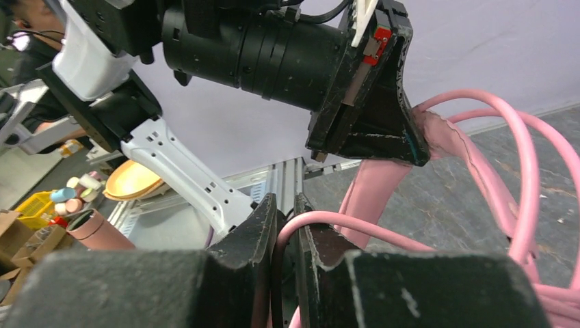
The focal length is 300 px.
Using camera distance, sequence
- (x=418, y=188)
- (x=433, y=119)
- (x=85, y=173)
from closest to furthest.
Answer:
1. (x=433, y=119)
2. (x=418, y=188)
3. (x=85, y=173)

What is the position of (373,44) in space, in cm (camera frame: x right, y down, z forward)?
(4.4, -6.3, 15.3)

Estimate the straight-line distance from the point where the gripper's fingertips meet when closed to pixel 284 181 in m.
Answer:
0.55

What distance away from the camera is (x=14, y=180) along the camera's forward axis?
144.39 inches

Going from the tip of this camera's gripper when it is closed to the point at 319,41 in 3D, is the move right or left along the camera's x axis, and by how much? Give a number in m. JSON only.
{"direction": "right", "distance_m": 0.020}

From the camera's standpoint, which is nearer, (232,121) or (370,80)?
(370,80)

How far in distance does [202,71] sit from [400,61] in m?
0.12

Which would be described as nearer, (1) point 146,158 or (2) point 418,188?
(1) point 146,158

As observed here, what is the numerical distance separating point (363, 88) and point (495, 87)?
604 millimetres

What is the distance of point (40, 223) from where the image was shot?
2296mm

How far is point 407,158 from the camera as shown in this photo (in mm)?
232

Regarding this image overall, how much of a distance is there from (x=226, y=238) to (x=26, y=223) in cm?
300.5

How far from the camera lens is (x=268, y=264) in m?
0.09

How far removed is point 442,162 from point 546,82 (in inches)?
11.38

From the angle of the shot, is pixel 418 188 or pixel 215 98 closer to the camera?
pixel 418 188

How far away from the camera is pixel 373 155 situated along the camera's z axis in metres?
0.23

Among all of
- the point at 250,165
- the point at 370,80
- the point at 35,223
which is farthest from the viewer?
the point at 35,223

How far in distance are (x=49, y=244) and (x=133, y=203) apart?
1.88 metres

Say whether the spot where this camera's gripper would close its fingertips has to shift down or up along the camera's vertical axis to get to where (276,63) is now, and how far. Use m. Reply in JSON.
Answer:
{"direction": "up", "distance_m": 0.077}

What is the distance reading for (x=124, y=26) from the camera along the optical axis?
0.17 metres

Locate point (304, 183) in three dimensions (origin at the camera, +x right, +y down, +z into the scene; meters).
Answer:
(0.035, 0.042, 0.670)

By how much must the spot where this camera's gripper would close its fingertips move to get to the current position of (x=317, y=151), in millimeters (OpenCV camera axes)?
(22, -26, 56)

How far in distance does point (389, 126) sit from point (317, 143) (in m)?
0.05

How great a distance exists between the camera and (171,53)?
0.18 m

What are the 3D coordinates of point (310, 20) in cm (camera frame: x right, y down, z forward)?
(1.3, -8.6, 17.4)

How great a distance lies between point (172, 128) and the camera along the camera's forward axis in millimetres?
707

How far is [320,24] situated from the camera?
176 mm
